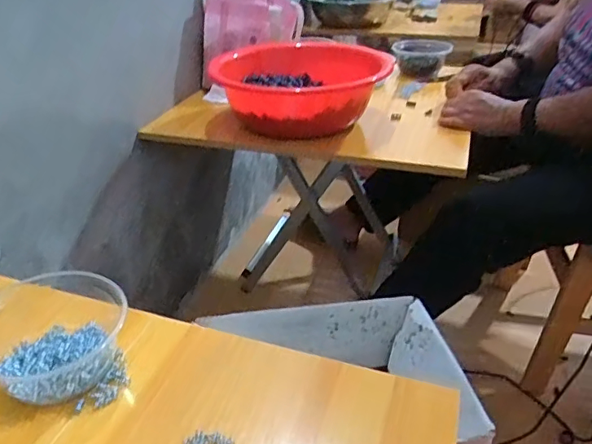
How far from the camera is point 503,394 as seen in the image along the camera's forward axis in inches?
41.99

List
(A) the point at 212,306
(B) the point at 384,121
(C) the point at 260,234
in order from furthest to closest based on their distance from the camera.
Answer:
(C) the point at 260,234 > (A) the point at 212,306 > (B) the point at 384,121

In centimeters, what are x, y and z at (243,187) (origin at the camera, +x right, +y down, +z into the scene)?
(-15.9, -10.3, 155.1)

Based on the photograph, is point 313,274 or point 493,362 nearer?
point 493,362

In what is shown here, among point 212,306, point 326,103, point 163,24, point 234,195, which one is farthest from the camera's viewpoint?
point 234,195

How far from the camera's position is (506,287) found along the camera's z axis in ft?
4.401

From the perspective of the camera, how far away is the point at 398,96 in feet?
3.765

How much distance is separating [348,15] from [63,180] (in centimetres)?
124.1

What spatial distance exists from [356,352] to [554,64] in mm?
662

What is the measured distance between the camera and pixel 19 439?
396 millimetres

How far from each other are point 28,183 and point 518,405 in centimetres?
97.9

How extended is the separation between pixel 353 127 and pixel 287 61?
242 millimetres

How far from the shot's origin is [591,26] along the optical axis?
0.903 metres

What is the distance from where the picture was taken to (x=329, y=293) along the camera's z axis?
4.572 ft

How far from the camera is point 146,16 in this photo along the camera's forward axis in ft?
3.785

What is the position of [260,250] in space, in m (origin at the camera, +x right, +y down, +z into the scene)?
(-0.094, 0.075, 1.368)

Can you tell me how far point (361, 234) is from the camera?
4.923ft

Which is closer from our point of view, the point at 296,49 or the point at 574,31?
the point at 574,31

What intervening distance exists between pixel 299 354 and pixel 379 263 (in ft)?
3.657

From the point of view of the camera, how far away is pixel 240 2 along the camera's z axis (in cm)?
113.5

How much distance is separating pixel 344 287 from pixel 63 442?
1038 mm

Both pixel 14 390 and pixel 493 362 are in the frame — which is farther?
pixel 493 362

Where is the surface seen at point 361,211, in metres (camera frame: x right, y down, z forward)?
(0.178, -0.029, 1.437)
